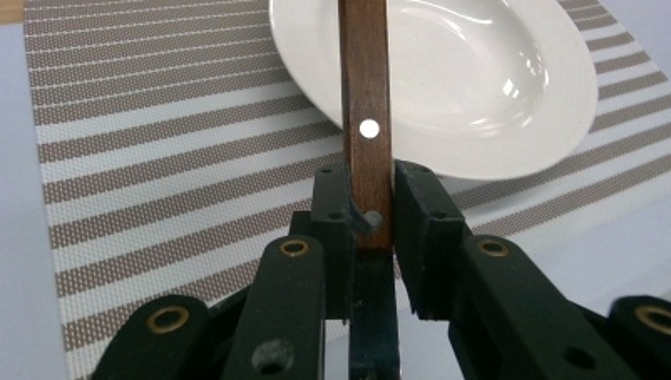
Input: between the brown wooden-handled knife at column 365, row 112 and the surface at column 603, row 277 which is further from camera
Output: The surface at column 603, row 277
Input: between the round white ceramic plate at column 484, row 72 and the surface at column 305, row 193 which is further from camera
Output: The round white ceramic plate at column 484, row 72
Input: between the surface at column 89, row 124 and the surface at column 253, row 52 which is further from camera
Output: The surface at column 253, row 52
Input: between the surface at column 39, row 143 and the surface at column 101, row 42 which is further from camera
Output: The surface at column 101, row 42
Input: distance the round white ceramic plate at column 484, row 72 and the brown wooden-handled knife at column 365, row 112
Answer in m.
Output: 0.194 m
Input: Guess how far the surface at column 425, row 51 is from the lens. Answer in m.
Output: 0.254 m
